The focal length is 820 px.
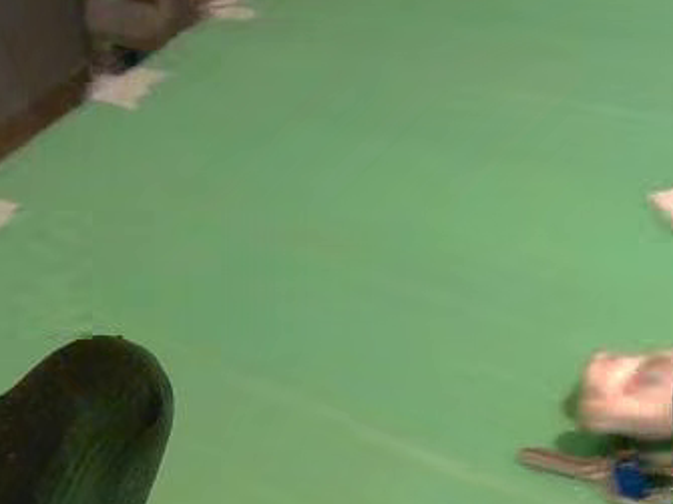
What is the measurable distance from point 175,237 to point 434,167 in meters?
0.14

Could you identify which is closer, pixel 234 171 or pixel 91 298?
pixel 91 298

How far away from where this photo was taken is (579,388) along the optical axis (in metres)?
0.30

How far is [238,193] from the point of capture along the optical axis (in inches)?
16.89

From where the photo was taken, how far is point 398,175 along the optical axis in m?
0.42

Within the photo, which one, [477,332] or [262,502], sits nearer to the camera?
[262,502]

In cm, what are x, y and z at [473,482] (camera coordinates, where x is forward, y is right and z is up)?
(27.8, 4.7, -8.0)

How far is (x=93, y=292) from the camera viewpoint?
1.260ft

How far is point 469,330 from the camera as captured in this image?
0.33m

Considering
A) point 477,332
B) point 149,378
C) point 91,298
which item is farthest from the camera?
point 91,298

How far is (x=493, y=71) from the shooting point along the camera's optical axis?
0.49 m

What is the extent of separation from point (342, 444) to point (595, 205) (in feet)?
0.57

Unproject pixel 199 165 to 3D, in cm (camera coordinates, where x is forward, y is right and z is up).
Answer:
(45.4, -7.4, 4.6)

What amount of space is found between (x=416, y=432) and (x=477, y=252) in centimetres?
10.3

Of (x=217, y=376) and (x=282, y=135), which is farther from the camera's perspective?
(x=282, y=135)

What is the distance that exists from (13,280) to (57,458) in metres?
0.35

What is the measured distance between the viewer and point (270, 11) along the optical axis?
59.9 cm

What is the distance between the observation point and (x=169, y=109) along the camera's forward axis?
19.90 inches

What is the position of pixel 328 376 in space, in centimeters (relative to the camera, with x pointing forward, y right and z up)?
(32.5, -0.3, -5.0)

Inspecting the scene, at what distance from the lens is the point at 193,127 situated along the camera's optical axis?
48.5 centimetres

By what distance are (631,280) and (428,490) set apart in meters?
0.13

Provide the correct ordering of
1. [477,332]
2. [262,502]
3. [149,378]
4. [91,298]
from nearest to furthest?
[149,378], [262,502], [477,332], [91,298]

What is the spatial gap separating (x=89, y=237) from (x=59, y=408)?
35.2cm
